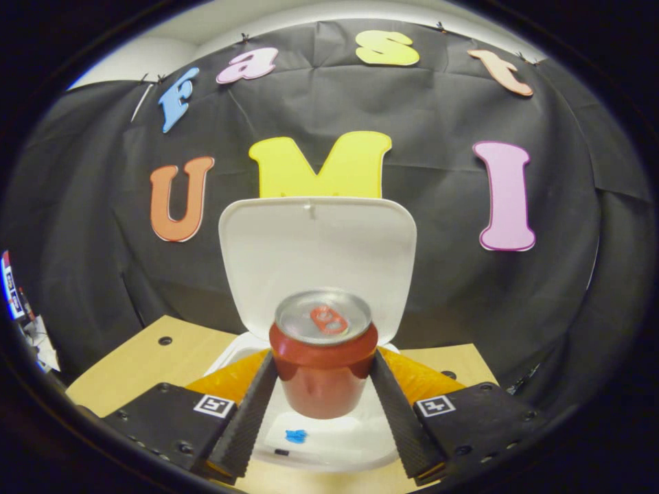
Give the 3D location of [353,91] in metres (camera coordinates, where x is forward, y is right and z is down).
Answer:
(0.430, 0.063, -0.457)

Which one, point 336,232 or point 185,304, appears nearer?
point 336,232

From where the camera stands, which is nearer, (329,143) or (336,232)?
(336,232)

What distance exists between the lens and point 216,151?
52.3cm

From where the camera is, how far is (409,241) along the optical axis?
0.184m

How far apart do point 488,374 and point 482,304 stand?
0.238 meters

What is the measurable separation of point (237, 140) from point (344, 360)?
63.2cm

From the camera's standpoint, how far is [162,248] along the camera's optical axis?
0.608m

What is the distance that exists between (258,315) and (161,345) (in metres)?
0.616

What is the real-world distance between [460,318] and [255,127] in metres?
0.811

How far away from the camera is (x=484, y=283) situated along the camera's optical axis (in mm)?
443

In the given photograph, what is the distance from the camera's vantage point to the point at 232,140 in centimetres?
51.1

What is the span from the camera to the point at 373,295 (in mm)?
209

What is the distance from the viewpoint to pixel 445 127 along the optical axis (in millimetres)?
398

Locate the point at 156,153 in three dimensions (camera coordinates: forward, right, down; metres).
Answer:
(0.559, -0.648, -0.410)

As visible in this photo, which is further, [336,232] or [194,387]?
[336,232]

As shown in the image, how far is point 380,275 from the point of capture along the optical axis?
0.656 feet
